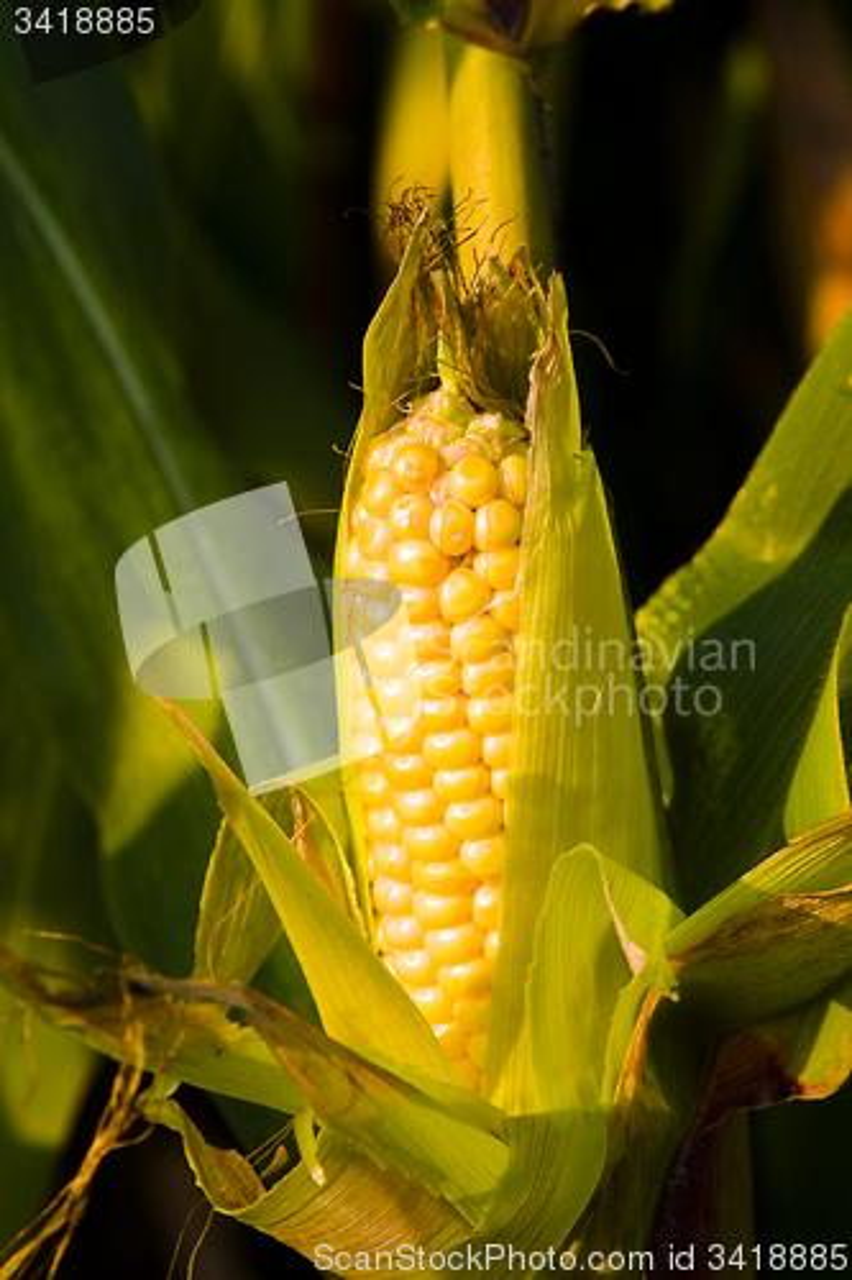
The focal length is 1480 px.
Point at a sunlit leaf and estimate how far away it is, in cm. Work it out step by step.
Location: (323, 933)
Edges: (167, 705), (443, 1079)
Span in pixels = √((443 − 167)² + (1079 − 705)²) = 465 px
Actual span ≈ 10.1 cm
Depth = focal length × actual span ÷ span in pixels = 1480 × 10.1 ÷ 465 = 32.1 cm
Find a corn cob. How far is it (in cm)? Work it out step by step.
Location: (441, 702)
Edges: (441, 390), (461, 1081)
Span in pixels = √((461 − 441)² + (1081 − 390)²) = 691 px
Actual span ≈ 16.3 cm
Depth = focal length × actual span ÷ span in pixels = 1480 × 16.3 ÷ 691 = 34.9 cm
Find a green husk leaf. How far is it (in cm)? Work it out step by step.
Location: (569, 700)
Edges: (530, 1107), (561, 285)
Span in pixels = √((561 − 530)² + (1107 − 285)²) = 823 px
Actual span ≈ 18.8 cm
Depth = focal length × actual span ÷ span in pixels = 1480 × 18.8 ÷ 823 = 33.8 cm
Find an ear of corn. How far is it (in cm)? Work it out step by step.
Location: (474, 648)
Edges: (443, 249), (489, 1094)
Span in pixels = √((489 − 443)² + (1094 − 249)²) = 846 px
Actual span ≈ 19.9 cm
Depth = focal length × actual span ÷ span in pixels = 1480 × 19.9 ÷ 846 = 34.8 cm
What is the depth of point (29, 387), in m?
0.437
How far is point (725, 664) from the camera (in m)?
0.425
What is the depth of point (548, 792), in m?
0.336
